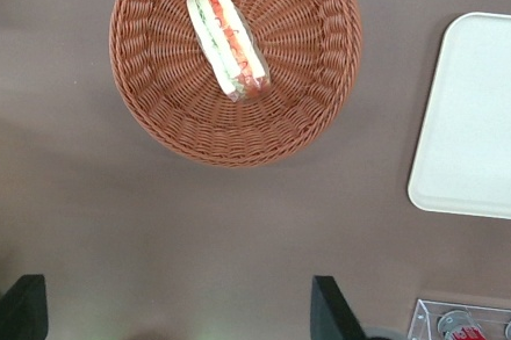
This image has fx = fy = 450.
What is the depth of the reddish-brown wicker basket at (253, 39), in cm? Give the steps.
Real size: about 28.9 cm
Opposite edges: (110, 39), (360, 39)
Size in the image = 360 - 110 = 250 px
Depth = focal length * real size / size in the image = 450 * 28.9 / 250 = 52.0 cm
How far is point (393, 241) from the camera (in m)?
0.65
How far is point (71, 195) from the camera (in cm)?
66.0
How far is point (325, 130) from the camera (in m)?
0.60
